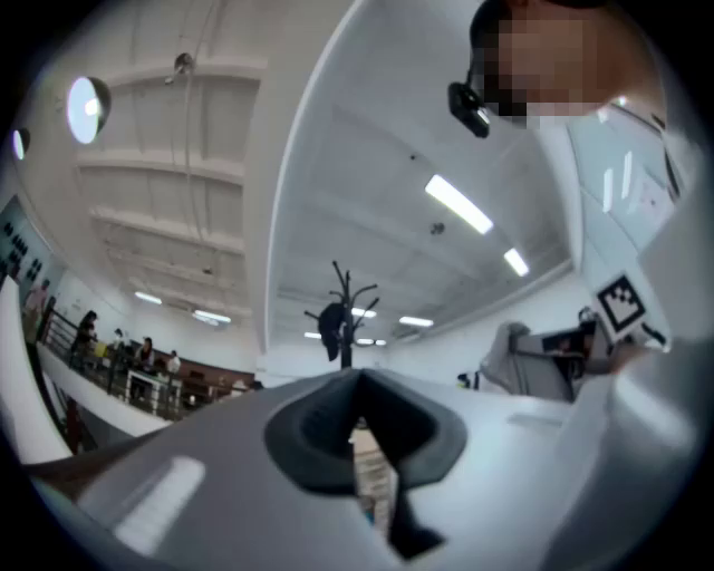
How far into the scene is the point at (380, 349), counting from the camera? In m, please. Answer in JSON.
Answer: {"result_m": 6.937}
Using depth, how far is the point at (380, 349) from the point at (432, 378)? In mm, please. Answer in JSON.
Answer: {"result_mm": 2455}
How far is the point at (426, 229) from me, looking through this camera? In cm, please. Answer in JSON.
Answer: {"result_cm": 306.1}
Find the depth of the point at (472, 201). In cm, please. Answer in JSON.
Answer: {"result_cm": 160.2}
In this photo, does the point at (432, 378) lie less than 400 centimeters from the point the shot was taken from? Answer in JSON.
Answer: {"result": false}
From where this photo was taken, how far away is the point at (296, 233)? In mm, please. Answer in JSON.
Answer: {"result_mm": 3050}
